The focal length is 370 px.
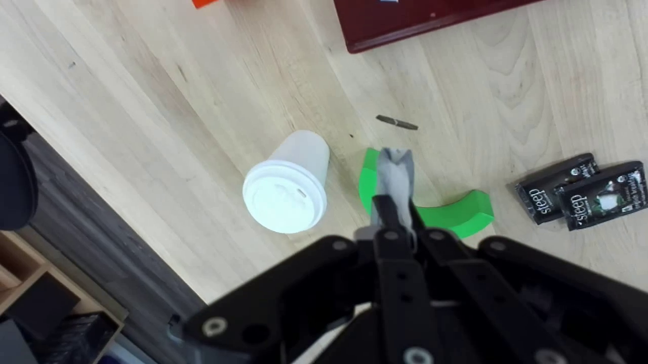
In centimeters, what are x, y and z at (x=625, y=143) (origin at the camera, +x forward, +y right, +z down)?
(34.6, 27.9, -3.7)

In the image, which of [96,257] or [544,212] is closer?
[544,212]

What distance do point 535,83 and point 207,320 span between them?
34.8 centimetres

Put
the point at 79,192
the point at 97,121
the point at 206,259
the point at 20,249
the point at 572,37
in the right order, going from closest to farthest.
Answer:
the point at 572,37 → the point at 97,121 → the point at 206,259 → the point at 79,192 → the point at 20,249

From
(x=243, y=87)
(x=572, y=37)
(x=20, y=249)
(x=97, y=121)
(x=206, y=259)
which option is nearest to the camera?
(x=572, y=37)

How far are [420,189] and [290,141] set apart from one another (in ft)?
0.515

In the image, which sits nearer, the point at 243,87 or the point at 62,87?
the point at 243,87

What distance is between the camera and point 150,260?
6.354 feet

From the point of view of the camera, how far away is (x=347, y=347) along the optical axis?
82mm

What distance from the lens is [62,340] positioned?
6.732 ft

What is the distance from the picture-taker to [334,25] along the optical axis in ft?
1.113

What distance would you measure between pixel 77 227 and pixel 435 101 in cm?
208.7

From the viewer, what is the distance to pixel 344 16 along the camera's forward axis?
29.7cm

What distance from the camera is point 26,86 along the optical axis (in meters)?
0.453

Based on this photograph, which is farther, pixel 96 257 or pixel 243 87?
pixel 96 257

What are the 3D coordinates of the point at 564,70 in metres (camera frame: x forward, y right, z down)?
(0.321, 0.206, -0.098)

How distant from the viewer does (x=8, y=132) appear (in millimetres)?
1058

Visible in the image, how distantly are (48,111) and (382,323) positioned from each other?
0.547 metres

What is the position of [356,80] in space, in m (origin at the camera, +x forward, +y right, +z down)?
(0.365, 0.030, -0.101)

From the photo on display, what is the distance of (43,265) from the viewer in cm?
195.7

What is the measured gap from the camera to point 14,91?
0.462 metres

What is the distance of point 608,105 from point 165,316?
2.410m

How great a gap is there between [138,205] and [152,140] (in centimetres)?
12.7
